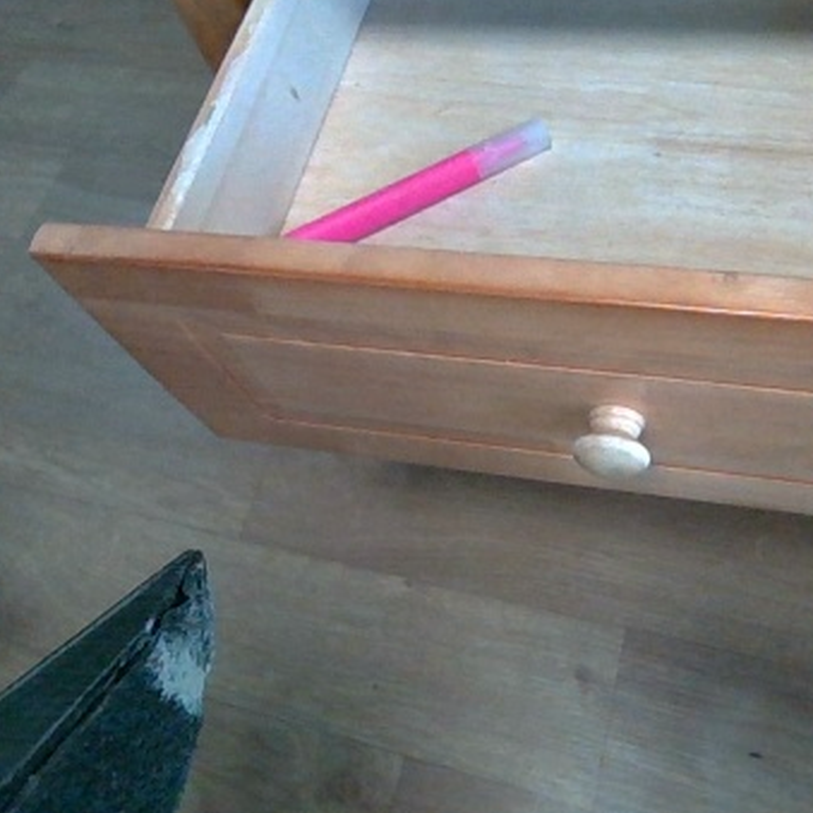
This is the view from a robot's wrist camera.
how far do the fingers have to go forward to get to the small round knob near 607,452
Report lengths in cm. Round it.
17 cm
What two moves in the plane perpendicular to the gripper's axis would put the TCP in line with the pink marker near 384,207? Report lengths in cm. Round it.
Left by 6 cm / down by 8 cm
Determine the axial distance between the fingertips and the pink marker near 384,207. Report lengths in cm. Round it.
31 cm
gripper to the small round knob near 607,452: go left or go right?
Right
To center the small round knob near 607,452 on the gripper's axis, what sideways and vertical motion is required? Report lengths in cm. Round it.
Right by 2 cm / down by 11 cm
